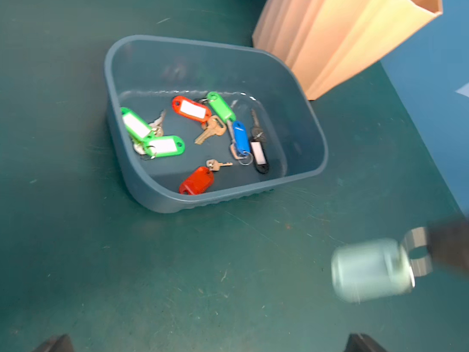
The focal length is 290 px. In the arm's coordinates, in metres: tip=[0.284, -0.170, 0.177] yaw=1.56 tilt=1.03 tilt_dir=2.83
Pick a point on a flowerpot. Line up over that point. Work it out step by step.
Flowerpot: at (335, 19)
Going straight down, the gripper lands at: (117, 335)
Error right in the image ≈ 0.186 m
Error up in the image ≈ 0.311 m
Image right, in the arm's axes = (cos(yaw), sin(yaw)) = (cos(1.56), sin(1.56)) = (0.011, 1.000)
Image up, in the arm's axes = (-sin(yaw), cos(yaw)) = (-1.000, 0.011)
Move = error right · image right + error up · image up = 0.186 · (0.011, 1.000) + 0.311 · (-1.000, 0.011) = (-0.309, 0.189) m
Target = tip + move = (0.284, -0.170) + (-0.309, 0.189) = (-0.025, 0.019) m
Distance to move = √((-0.309)² + 0.189²) = 0.362 m
Lined up already (within 0.02 m)? 0.362 ≥ 0.02, so no
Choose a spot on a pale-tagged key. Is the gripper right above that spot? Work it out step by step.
Pale-tagged key: at (215, 127)
Going straight down, the gripper lands at: (117, 335)
Error right in the image ≈ 0.084 m
Error up in the image ≈ 0.207 m
Image right, in the arm's axes = (cos(yaw), sin(yaw)) = (cos(1.56), sin(1.56)) = (0.011, 1.000)
Image up, in the arm's axes = (-sin(yaw), cos(yaw)) = (-1.000, 0.011)
Move = error right · image right + error up · image up = 0.084 · (0.011, 1.000) + 0.207 · (-1.000, 0.011) = (-0.206, 0.086) m
Target = tip + move = (0.284, -0.170) + (-0.206, 0.086) = (0.078, -0.084) m
Distance to move = √((-0.206)² + 0.086²) = 0.223 m
Lined up (within 0.02 m)? 0.223 ≥ 0.02, so no
